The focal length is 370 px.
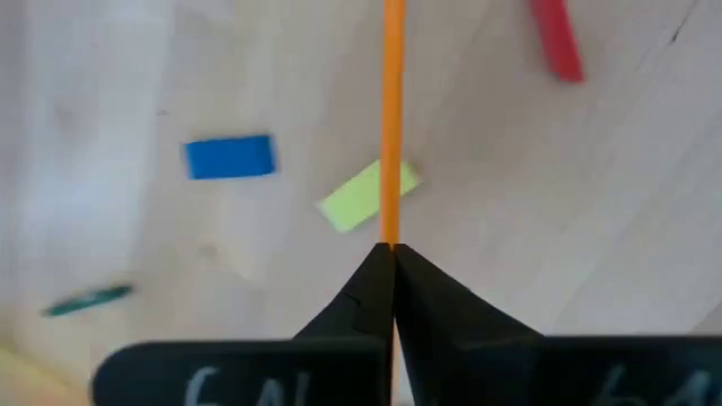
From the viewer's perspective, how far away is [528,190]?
0.520 ft

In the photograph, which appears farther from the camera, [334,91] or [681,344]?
[334,91]

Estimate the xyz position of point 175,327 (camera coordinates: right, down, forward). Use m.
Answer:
(-0.126, 0.087, 0.249)

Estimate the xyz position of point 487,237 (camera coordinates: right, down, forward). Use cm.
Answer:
(5.9, 1.7, 16.9)

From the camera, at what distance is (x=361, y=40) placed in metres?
0.16

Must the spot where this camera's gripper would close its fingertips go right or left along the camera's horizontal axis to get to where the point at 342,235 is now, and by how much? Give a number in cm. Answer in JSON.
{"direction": "left", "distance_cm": 2.0}

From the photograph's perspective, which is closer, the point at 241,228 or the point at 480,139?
the point at 480,139

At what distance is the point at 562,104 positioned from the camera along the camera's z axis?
146mm

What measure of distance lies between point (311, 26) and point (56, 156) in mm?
200

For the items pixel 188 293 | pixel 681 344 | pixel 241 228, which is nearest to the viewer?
pixel 681 344

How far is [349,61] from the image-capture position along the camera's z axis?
167 millimetres

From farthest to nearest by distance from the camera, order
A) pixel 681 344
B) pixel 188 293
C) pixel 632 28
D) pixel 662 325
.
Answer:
pixel 188 293
pixel 662 325
pixel 632 28
pixel 681 344

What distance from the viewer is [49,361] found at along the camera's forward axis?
1.009 feet

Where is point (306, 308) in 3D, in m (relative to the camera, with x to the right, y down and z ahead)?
(-0.031, 0.062, 0.211)

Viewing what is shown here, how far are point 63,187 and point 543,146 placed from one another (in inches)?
11.55

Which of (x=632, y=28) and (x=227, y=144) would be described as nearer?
(x=632, y=28)

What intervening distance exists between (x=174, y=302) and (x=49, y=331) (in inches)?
5.74

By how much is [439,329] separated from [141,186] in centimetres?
22.1

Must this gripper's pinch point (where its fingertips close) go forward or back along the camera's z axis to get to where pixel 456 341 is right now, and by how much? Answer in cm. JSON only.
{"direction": "back", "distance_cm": 5.0}

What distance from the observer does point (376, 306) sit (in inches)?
2.76

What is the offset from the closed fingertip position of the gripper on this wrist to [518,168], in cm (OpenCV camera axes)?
(5.7, -3.2, 4.8)

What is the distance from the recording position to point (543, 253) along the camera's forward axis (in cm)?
16.4

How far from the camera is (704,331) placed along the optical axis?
0.15m

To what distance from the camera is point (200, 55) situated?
18.9 cm

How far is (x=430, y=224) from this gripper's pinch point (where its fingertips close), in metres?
0.07

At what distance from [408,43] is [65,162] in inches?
9.23

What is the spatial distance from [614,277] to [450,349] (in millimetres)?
136
